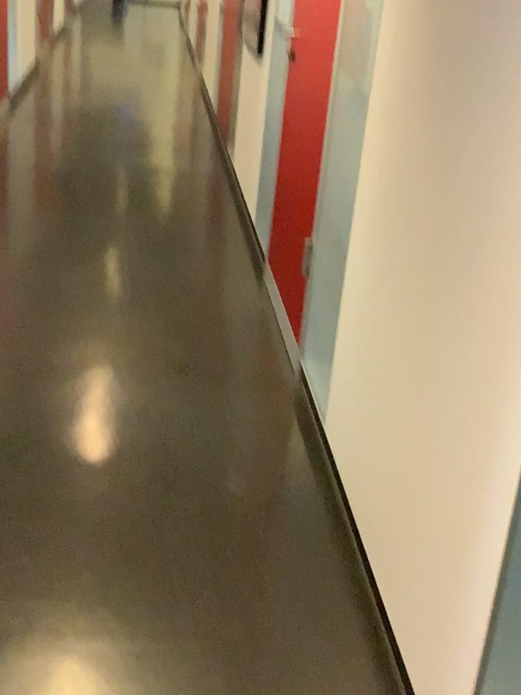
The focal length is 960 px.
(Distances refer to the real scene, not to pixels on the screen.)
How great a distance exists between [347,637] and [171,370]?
4.49 ft

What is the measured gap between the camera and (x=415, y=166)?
6.56 feet

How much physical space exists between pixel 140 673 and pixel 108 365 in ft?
4.72

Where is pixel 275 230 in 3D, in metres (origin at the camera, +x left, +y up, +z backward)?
(-0.06, 0.46, -3.76)

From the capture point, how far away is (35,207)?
4.79m

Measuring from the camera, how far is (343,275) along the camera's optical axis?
8.72ft

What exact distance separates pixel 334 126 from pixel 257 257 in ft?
4.40

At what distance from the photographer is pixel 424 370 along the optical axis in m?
1.89

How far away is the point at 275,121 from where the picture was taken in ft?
12.8

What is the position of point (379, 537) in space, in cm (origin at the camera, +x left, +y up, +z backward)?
(-26, -41, -210)

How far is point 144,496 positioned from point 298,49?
182cm

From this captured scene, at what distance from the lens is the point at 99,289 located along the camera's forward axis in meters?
3.90

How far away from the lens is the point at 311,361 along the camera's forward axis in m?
2.97

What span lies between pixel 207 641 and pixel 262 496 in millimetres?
594

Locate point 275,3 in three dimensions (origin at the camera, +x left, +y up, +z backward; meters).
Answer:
(-0.06, 1.48, -4.07)

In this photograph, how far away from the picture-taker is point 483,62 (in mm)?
1631

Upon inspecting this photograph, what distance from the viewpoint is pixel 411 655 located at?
1.90 meters
